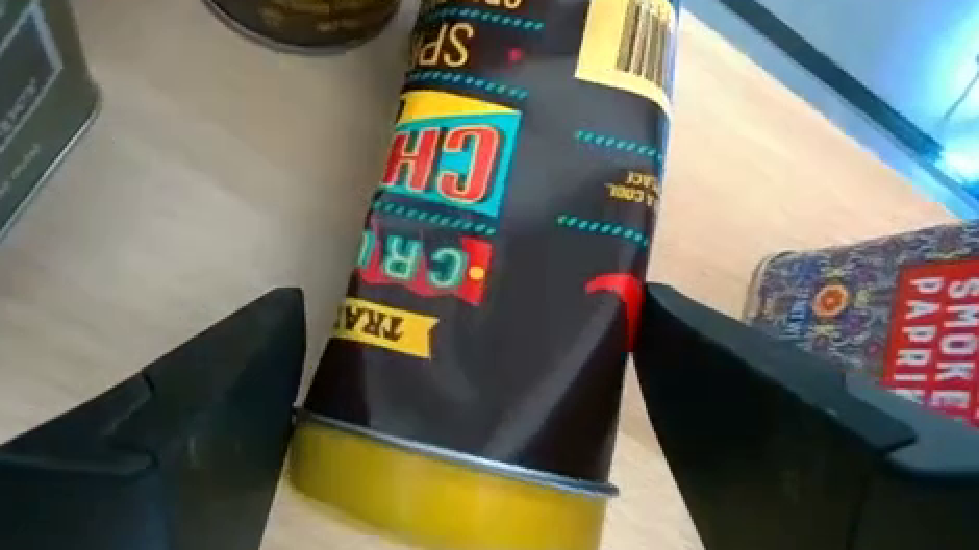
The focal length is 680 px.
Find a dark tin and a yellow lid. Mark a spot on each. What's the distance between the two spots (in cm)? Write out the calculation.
Dark tin: at (488, 313), depth ≈ 9.2 cm
Yellow lid: at (469, 513), depth ≈ 8.5 cm
Gap across the image ≈ 2.4 cm
Depth gap = 9.2 − 8.5 = 0.7 cm
Total distance = √(gap across the image² + depth gap²) = √(2.4² + 0.7²) = 2.5 cm
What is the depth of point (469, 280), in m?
0.093
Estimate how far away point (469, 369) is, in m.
0.090
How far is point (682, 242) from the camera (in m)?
0.158
